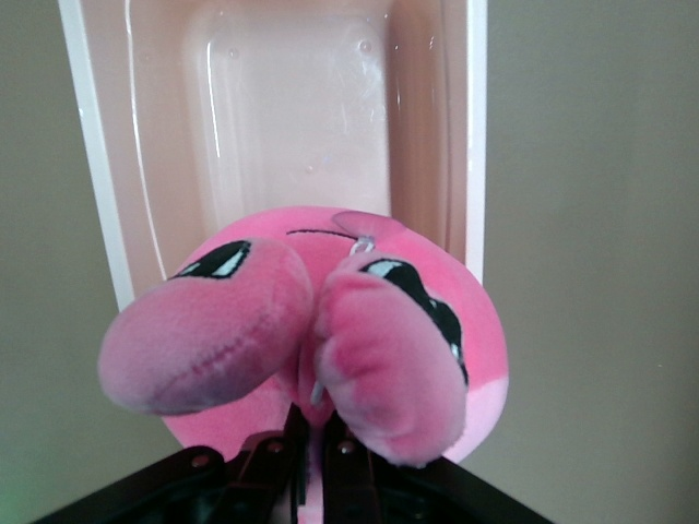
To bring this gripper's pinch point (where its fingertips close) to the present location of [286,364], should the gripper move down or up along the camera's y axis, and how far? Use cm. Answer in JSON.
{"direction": "up", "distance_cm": 2.7}

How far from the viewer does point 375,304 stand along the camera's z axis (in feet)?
0.401

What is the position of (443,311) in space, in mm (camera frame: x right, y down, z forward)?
(29, 15, 133)

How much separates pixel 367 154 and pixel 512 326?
0.228m

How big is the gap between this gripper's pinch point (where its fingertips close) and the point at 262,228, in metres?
0.082

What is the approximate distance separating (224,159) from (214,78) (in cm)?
6.9

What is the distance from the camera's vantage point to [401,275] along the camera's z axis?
0.435ft

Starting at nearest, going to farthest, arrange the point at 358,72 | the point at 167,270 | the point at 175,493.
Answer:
1. the point at 175,493
2. the point at 167,270
3. the point at 358,72

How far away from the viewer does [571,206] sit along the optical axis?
40.2 centimetres

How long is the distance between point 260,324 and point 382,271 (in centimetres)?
4.1

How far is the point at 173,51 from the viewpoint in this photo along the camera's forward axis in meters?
0.337

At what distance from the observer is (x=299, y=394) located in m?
0.143

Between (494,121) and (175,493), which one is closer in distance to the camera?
(175,493)

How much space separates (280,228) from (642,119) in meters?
0.379

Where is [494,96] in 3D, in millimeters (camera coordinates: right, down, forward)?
(127, -149, 375)

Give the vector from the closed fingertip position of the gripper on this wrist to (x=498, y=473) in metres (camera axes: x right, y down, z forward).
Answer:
(0.177, 0.178, 0.313)

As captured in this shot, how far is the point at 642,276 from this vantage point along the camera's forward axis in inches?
16.62

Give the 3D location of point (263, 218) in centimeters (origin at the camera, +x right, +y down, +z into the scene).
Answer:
(-4.1, -2.1, 19.4)

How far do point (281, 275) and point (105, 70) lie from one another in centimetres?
21.4

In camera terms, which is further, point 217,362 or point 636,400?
point 636,400

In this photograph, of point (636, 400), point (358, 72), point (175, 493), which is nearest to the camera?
point (175, 493)

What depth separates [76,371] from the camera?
43.2 cm

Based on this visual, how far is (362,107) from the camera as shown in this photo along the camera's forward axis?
1.220 feet

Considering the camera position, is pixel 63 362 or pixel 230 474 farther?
pixel 63 362

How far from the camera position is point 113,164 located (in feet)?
0.819

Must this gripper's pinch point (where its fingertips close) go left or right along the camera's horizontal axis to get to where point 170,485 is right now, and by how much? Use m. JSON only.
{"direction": "left", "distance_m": 0.033}

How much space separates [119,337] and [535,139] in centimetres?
38.2
